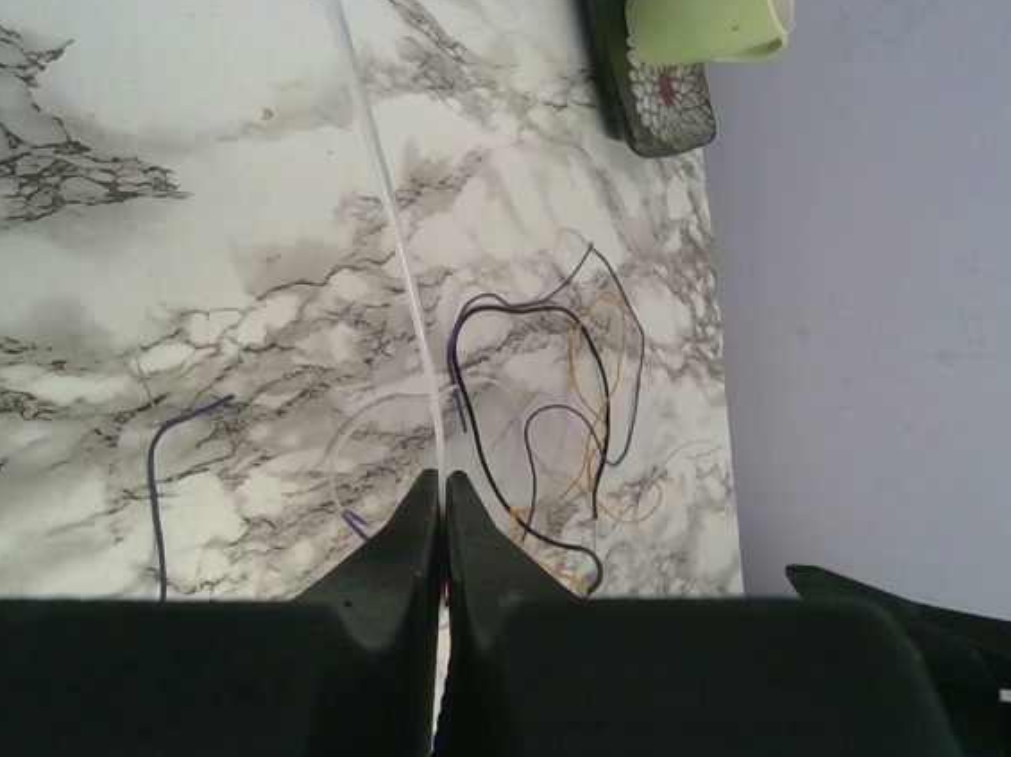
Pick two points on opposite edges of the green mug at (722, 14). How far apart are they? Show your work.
Actual span ≈ 12.1 cm
Endpoints: (627, 14), (793, 14)
Span in pixels = 793 - 627 = 166 px
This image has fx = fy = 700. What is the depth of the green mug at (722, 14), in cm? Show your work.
Distance from the camera = focal length * actual span / span in pixels = 700 * 12.1 / 166 = 51.0 cm
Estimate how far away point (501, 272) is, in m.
0.405
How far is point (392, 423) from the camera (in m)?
0.331
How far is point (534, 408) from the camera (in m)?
0.424
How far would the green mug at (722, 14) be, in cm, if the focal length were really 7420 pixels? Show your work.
Distance from the camera = focal length * actual span / span in pixels = 7420 * 12.1 / 166 = 540.9 cm
